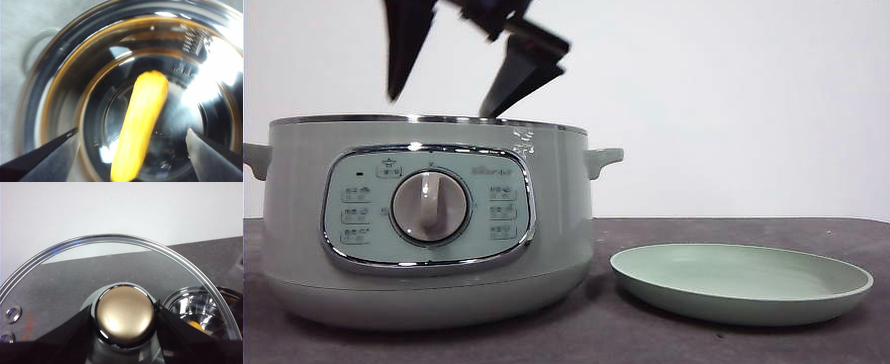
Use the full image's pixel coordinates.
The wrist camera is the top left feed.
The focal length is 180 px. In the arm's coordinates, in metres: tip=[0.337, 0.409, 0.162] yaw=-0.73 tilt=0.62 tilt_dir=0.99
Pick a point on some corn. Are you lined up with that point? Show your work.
Corn: pixel (140, 130)
Where the gripper would land, going straight down: (138, 135)
Offset right in the picture ≈ 0.002 m
Offset up in the picture ≈ 0.006 m
Picture right, in the arm's axes = (cos(yaw), sin(yaw)) = (cos(-0.73), sin(-0.73)) = (0.745, -0.667)
Picture up, in the arm's axes = (-sin(yaw), cos(yaw)) = (0.667, 0.745)
Move = offset right * picture right + offset up * picture up = 0.002 * (0.745, -0.667) + 0.006 * (0.667, 0.745) = (0.005, 0.003) m
New position = tip + move = (0.337, 0.409) + (0.005, 0.003) = (0.342, 0.412) m
Distance to move = sqrt(0.005^2 + 0.003^2) = 0.006 m
Lined up (within 0.02 m)? 0.006 < 0.02, so yes
